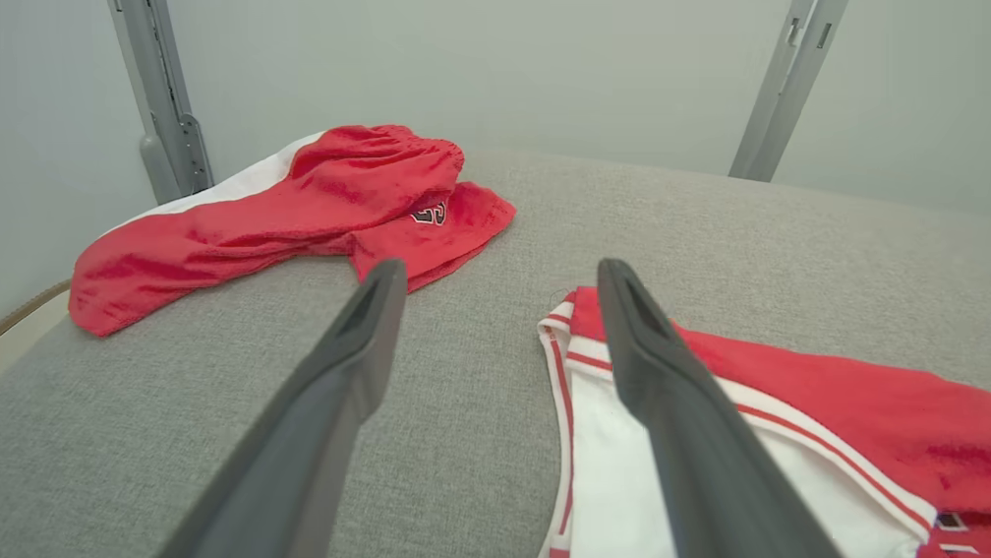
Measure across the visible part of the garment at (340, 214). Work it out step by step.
Actual size ≈ 28.7 cm
Opposite edges: (83, 252), (493, 192)
Size in the image = √((493 - 83)² + (252 - 192)²) = 414 px
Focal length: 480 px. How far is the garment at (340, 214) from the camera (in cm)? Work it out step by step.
Depth = focal length · actual size / size in the image = 480 · 28.7 / 414 = 33.3 cm
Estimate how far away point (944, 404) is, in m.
0.216
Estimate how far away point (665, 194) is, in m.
0.440
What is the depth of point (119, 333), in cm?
27.1
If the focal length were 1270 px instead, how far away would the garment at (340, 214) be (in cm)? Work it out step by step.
Depth = focal length · actual size / size in the image = 1270 · 28.7 / 414 = 88.0 cm
